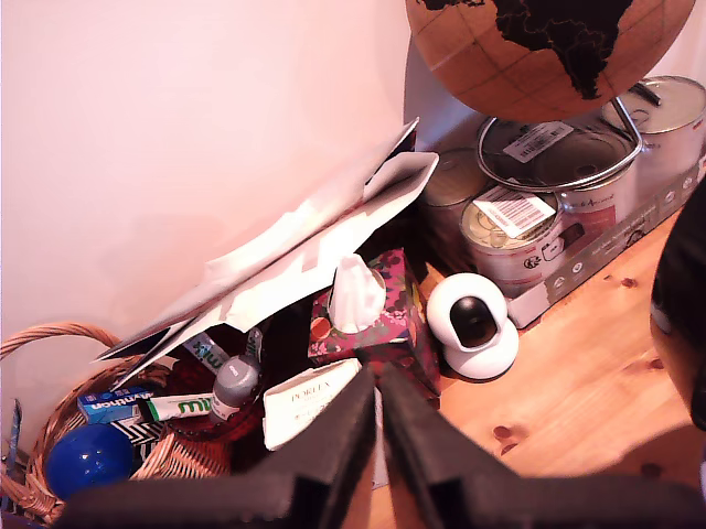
### How far apart, point to point, are the point at (415, 431) and the point at (453, 498)?
A) 2.4 centimetres B) 1.7 centimetres C) 3.5 centimetres
C

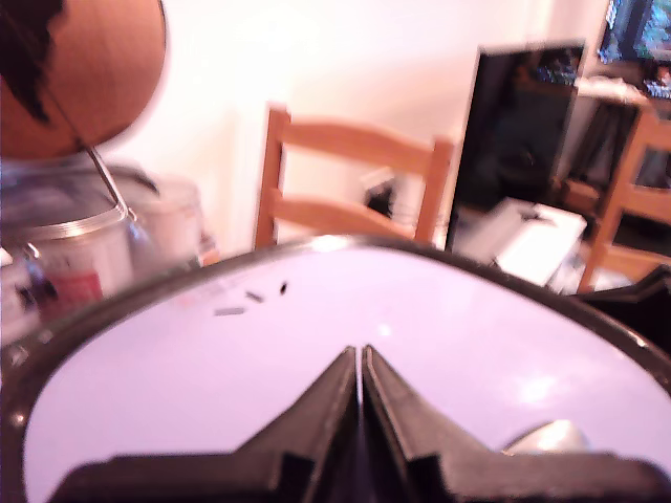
### How far apart, point to point, are the point at (107, 55) and the point at (160, 237)?
A) 10.9 centimetres B) 20.3 centimetres
B

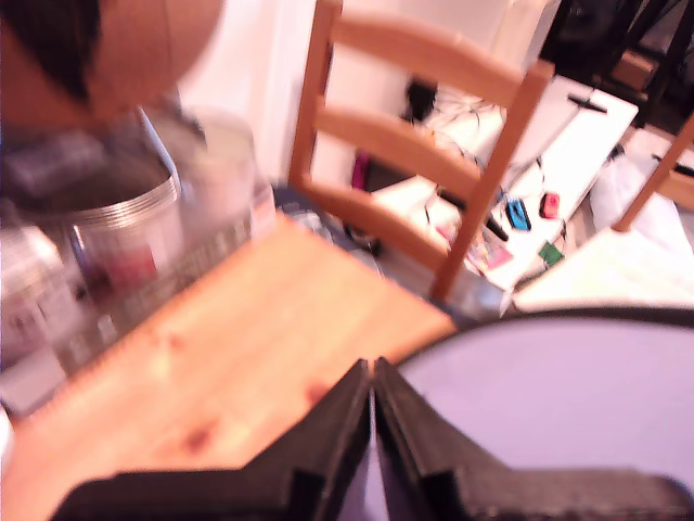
### How far apart, point to point, are the wooden chair at pixel (424, 142) and the point at (408, 397)?
A) 64.5 centimetres B) 13.8 centimetres C) 29.8 centimetres D) 6.4 centimetres
A

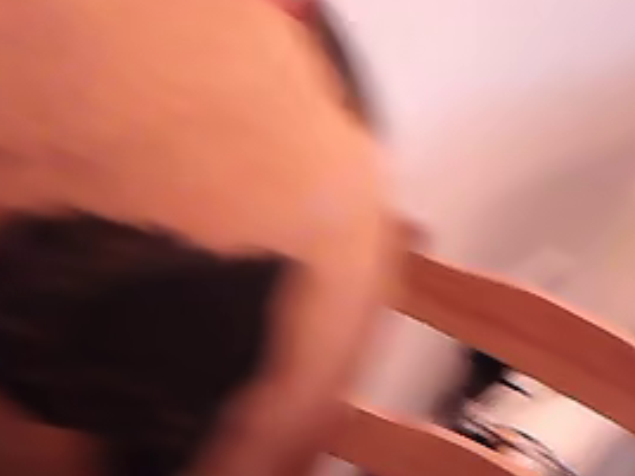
### How far apart, point to point, are the point at (152, 389) and the wooden chair at pixel (595, 363)?
A) 49.9 centimetres B) 105.0 centimetres
A

